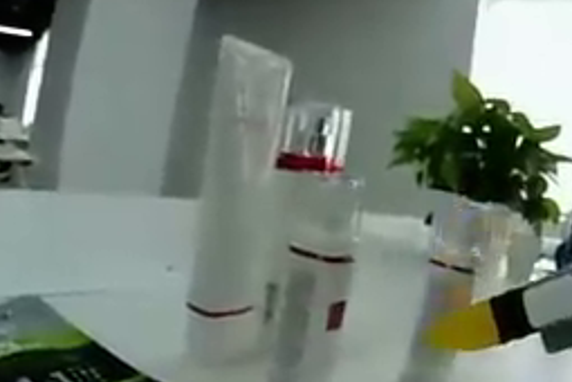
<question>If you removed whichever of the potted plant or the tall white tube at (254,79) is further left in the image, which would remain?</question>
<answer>the potted plant</answer>
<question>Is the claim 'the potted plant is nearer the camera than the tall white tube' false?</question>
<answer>yes</answer>
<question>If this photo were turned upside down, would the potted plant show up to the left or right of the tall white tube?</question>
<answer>left</answer>
